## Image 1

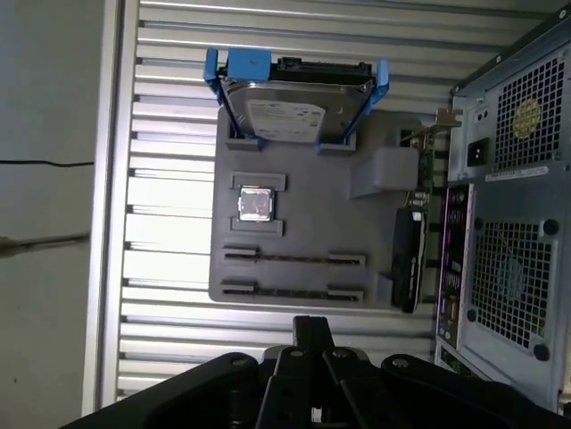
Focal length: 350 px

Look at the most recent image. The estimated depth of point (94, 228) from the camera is 37.2 cm.
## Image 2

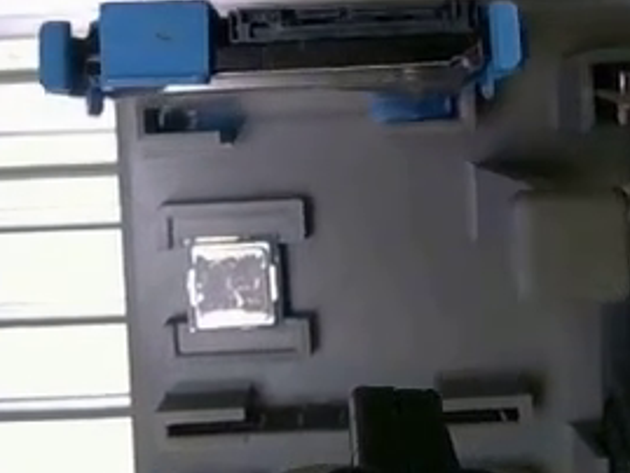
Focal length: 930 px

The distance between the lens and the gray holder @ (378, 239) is 37.3 cm.
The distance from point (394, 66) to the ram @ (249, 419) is 19.0 cm.
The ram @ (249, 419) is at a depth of 36.8 cm.
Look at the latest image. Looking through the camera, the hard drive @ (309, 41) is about 22.0 cm away.
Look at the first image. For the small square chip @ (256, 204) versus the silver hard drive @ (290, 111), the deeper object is the small square chip.
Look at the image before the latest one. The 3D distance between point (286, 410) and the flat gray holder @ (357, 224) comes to 30.5 cm.
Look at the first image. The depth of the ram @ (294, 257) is 36.9 cm.
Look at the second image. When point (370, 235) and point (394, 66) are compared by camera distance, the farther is point (370, 235).
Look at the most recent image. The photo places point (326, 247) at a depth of 37.4 cm.
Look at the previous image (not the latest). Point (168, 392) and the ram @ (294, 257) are 28.2 cm apart.
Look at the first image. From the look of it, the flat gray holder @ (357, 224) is 37.1 cm from the camera.
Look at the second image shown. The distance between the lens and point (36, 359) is 39.2 cm.
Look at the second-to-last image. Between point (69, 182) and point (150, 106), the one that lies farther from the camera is point (69, 182).
